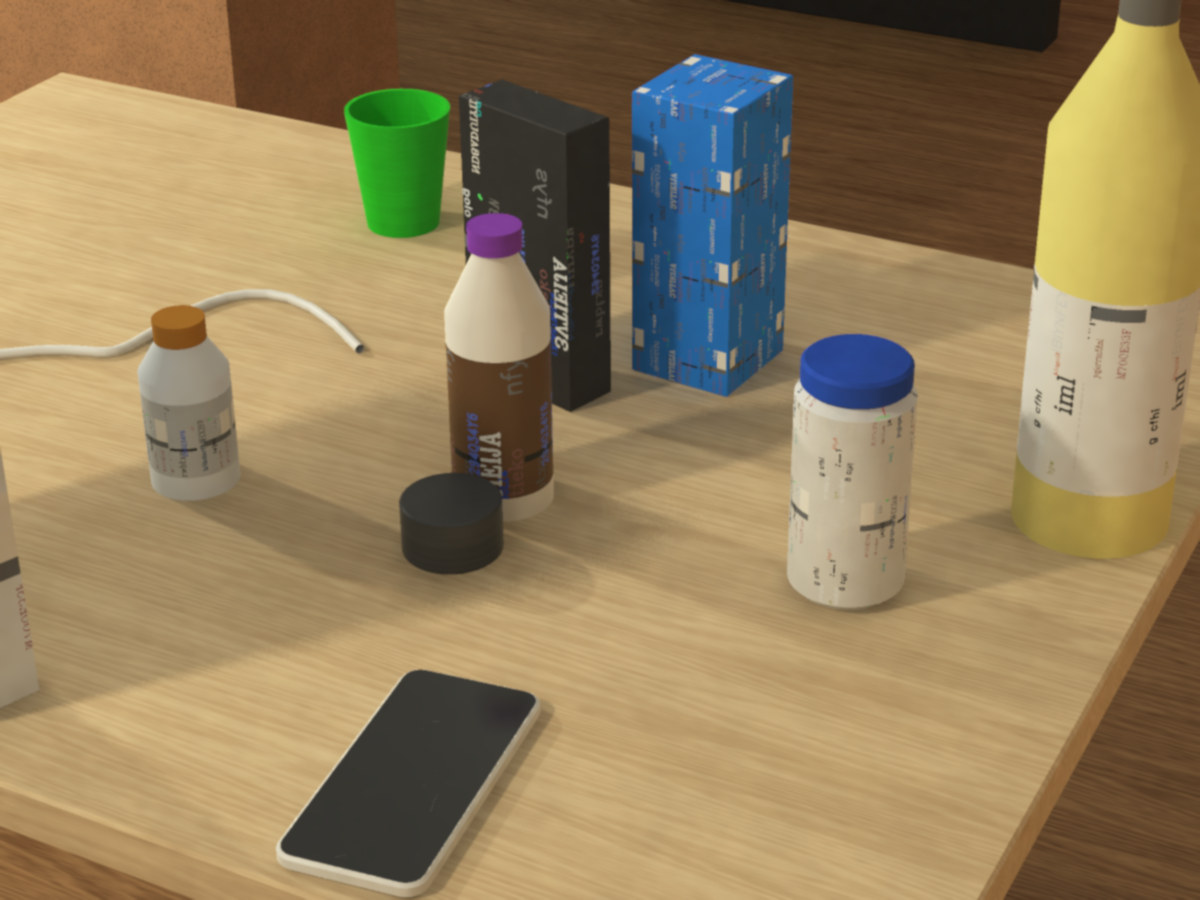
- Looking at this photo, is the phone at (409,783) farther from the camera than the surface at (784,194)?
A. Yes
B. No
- B. No
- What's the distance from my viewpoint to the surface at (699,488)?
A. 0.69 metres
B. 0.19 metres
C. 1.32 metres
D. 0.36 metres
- C. 1.32 metres
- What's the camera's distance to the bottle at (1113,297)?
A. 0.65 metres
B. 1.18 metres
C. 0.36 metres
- B. 1.18 metres
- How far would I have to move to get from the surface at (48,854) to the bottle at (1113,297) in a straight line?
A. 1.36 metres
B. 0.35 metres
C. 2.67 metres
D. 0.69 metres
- A. 1.36 metres
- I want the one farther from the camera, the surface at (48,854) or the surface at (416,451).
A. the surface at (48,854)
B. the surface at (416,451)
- A. the surface at (48,854)
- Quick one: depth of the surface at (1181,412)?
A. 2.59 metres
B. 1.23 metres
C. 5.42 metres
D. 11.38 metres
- B. 1.23 metres
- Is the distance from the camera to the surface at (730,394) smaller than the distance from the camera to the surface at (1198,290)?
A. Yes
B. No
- B. No
